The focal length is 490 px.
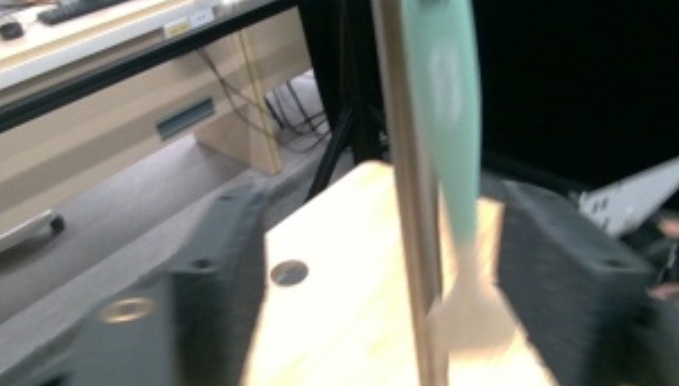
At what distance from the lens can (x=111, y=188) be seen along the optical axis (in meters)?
2.102

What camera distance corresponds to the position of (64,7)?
149.8cm

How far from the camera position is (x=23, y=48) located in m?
1.245

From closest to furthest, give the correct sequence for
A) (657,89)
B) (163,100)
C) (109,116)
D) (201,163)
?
(657,89)
(109,116)
(163,100)
(201,163)

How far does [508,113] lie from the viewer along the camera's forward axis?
1573 mm

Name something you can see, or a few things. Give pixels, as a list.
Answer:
- spatula [447, 102]

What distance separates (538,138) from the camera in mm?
1558

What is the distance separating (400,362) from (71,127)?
1276 millimetres

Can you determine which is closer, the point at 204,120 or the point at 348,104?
the point at 348,104

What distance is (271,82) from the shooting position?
1.865 meters

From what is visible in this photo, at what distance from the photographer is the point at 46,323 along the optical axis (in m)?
1.484

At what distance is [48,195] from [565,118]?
1.524 meters

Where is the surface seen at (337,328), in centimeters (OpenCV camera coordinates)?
(-0.3, 14.6, 52.8)

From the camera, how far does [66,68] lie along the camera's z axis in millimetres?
1295

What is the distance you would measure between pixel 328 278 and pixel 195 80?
124.3 centimetres

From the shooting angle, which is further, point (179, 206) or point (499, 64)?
point (179, 206)

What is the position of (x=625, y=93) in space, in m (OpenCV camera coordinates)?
(0.758, -0.263, 1.299)

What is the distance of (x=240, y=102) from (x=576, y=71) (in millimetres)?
1111
